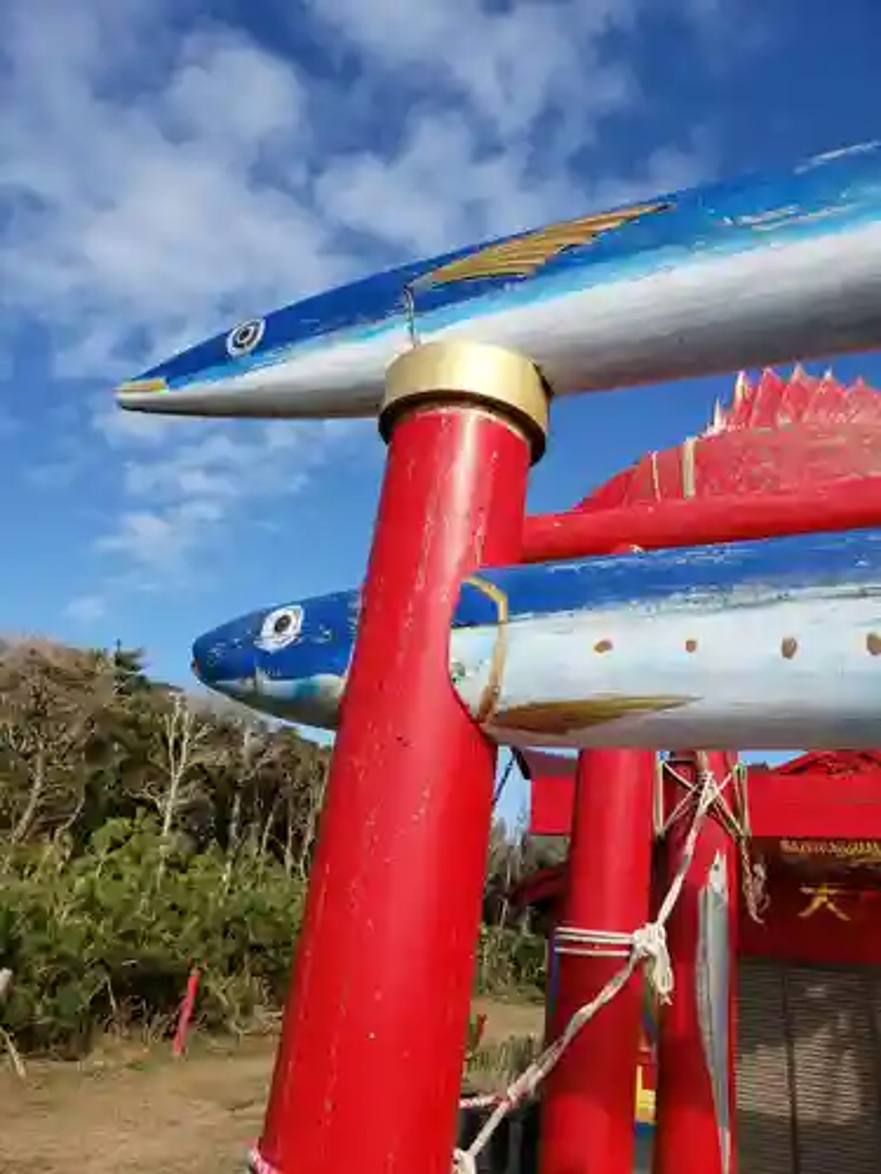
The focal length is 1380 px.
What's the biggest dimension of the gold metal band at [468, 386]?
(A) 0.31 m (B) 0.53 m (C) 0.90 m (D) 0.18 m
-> A
